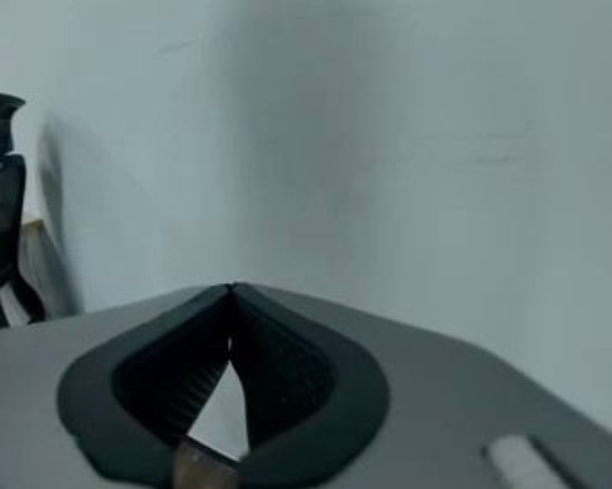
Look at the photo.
**Question:** What's the depth of point column 147, row 281 in this frame?
**Answer:** 596 mm

**Question:** Say whether point column 95, row 163 sits closer to the lens than point column 414, row 161 does. (yes/no)
**Answer:** no

**Question:** More than 200 mm between the camera and point column 348, row 211? (yes/no)
**Answer:** yes

**Question:** Less than 750 mm from the camera: is that where point column 143, row 122 is? (yes/no)
**Answer:** yes

**Question:** What's the camera's distance to point column 232, row 179?
**Answer:** 421 mm

**Question:** camera to point column 152, row 15 distance pls
**Answer:** 319 mm

